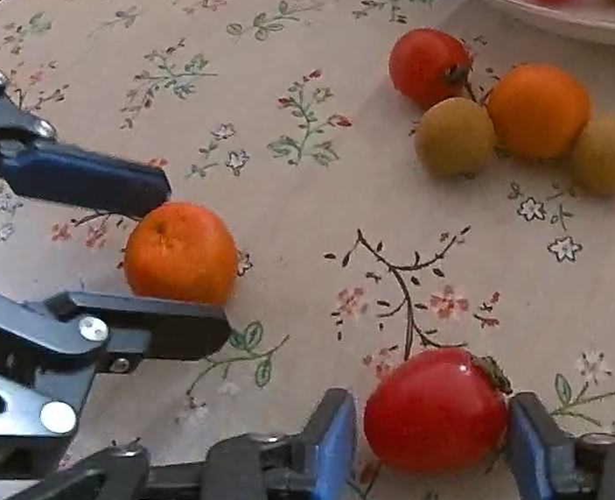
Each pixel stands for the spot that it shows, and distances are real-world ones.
Operator: Please estimate how far pixel (447,164) lies from pixel (303,185).
Robot: Approximately 52 mm.
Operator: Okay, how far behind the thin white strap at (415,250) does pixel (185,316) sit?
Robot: The camera can't see the thin white strap from here.
Operator: At which pixel can you see a red tomato, and how far away, in mm?
Robot: (436,411), 134 mm
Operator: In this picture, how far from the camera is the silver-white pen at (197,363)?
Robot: I can't spot any silver-white pen.
Operator: What's the distance from my viewpoint to pixel (164,338)?
Robot: Approximately 172 mm.
